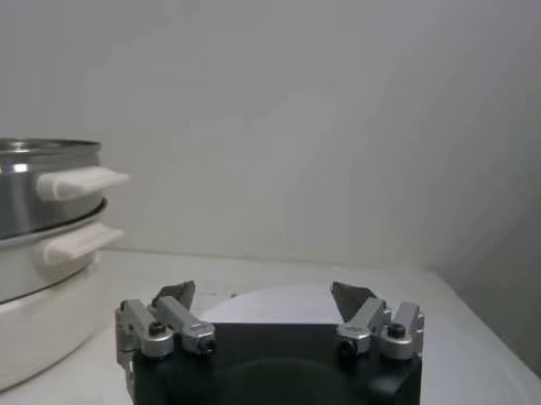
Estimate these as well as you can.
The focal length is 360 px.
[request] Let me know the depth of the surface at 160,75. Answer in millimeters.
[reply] 618
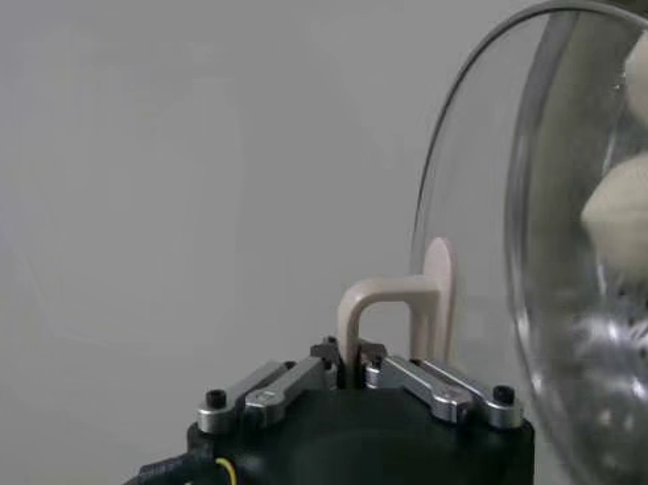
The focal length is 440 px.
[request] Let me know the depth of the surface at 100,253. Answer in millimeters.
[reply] 541
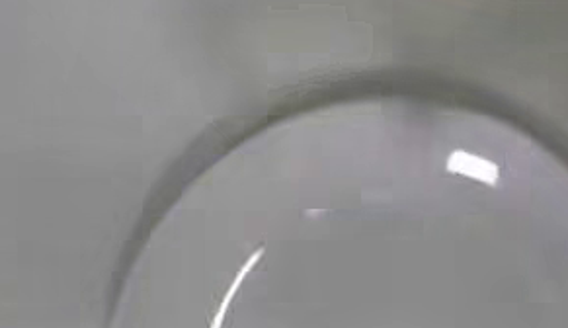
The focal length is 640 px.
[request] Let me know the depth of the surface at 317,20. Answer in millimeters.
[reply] 385
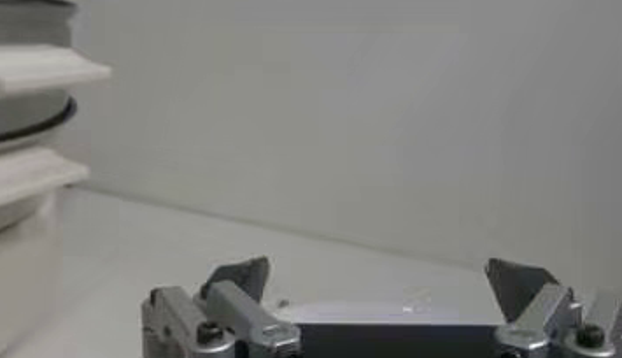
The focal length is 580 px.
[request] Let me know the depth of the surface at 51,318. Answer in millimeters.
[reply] 439
